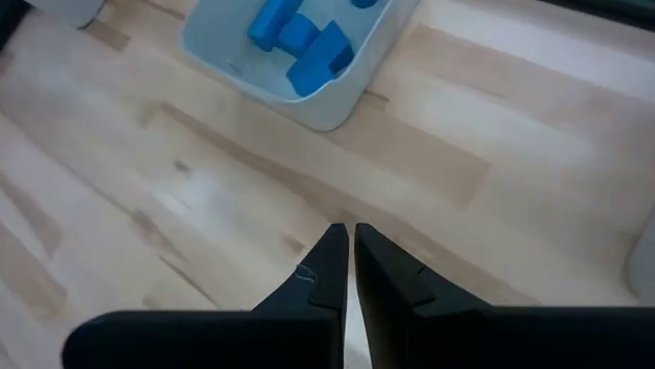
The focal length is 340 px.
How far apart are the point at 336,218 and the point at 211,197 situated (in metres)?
0.125

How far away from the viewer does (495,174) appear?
0.258 meters

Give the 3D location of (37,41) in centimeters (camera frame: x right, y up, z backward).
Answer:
(-38.9, 19.1, -44.4)

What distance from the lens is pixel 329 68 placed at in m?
0.286

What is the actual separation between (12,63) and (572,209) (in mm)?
661

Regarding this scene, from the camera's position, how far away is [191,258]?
1.026ft

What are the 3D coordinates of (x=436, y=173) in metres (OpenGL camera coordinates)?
(0.086, 0.009, -0.271)

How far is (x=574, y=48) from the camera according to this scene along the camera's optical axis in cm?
26.2

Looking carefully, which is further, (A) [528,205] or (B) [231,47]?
(B) [231,47]

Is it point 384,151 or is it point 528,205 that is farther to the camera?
point 384,151

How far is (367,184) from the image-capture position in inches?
11.17

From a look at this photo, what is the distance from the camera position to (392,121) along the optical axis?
289 mm

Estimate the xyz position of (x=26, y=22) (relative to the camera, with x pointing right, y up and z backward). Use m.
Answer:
(-0.415, 0.224, -0.459)

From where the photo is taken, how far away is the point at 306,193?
29.6 centimetres

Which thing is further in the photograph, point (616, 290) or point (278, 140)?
point (278, 140)

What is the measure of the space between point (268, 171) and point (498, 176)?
0.627 ft

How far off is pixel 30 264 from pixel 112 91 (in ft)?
0.691

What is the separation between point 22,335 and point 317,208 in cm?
34.0

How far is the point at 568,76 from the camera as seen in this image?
259 mm

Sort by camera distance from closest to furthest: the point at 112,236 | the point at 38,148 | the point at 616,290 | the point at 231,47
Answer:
the point at 616,290
the point at 231,47
the point at 112,236
the point at 38,148

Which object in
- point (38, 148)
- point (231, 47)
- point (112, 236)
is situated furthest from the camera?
point (38, 148)

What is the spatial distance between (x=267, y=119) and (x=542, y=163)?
232 millimetres

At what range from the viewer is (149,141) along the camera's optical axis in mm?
356
